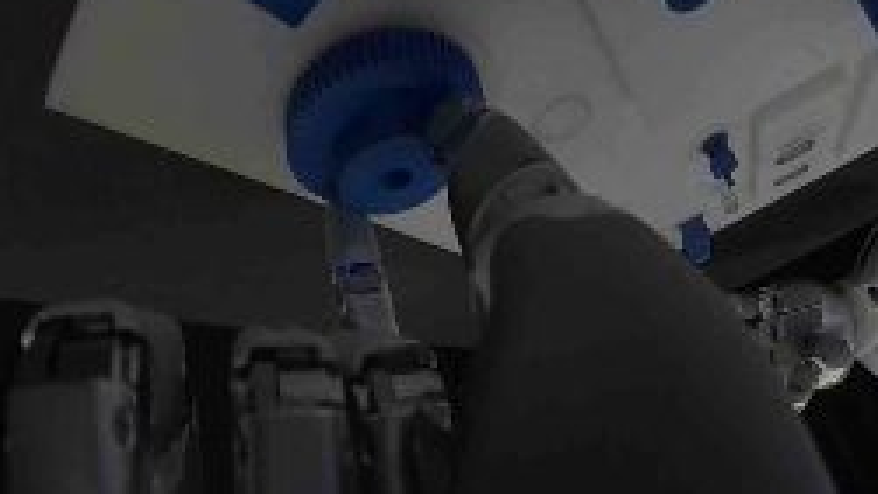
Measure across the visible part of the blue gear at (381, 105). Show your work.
True size ≈ 4.9 cm
Endpoints: (338, 200), (417, 28)
Size in pixels = √((417 − 338)² + (200 − 28)²) = 189 px
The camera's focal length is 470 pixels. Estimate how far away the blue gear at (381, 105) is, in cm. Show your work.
Distance = focal length × true size ÷ size in pixels = 470 × 4.9 ÷ 189 = 12.2 cm
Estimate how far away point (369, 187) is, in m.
0.141
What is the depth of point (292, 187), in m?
0.160
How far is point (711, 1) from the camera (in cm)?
11.5
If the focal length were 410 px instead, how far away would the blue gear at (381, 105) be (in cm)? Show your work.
Distance = focal length × true size ÷ size in pixels = 410 × 4.9 ÷ 189 = 10.6 cm
